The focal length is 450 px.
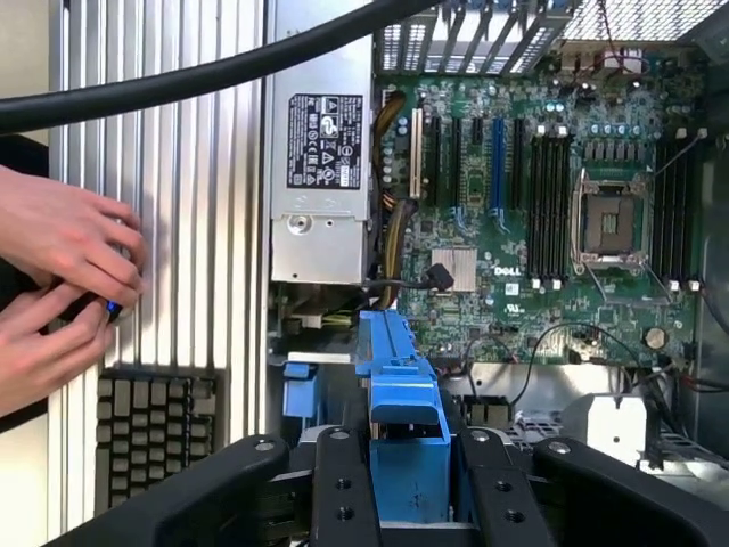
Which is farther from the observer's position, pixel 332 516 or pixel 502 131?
pixel 502 131

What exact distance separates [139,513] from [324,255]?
239 millimetres

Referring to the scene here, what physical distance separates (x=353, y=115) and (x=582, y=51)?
0.889 ft

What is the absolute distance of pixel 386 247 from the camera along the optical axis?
37.6cm

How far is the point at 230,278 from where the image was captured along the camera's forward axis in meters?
0.480

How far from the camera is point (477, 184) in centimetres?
45.2

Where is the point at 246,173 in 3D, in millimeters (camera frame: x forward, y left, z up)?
(474, 125, 111)

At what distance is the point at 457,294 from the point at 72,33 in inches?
19.39

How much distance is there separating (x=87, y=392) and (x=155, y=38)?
0.389m

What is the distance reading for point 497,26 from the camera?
35.8 centimetres

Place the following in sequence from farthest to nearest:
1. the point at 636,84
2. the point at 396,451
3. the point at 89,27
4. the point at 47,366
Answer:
1. the point at 89,27
2. the point at 636,84
3. the point at 47,366
4. the point at 396,451

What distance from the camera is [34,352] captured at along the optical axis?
1.178 ft

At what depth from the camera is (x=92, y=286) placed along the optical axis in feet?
1.338

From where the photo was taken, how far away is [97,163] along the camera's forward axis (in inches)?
18.73

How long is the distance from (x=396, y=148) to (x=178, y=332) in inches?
11.92

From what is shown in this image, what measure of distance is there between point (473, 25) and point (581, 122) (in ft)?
0.544

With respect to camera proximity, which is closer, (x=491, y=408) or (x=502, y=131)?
(x=491, y=408)

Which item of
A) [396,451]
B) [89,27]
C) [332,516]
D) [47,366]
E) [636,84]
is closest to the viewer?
[332,516]

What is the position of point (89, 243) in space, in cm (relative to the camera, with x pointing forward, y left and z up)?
(40.3, 24.9, 3.2)

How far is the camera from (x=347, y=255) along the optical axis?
309 mm

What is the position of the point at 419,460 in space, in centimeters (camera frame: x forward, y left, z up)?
(11.0, -1.4, -4.5)

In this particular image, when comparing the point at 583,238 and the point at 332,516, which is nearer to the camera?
the point at 332,516

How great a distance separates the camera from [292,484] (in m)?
0.099
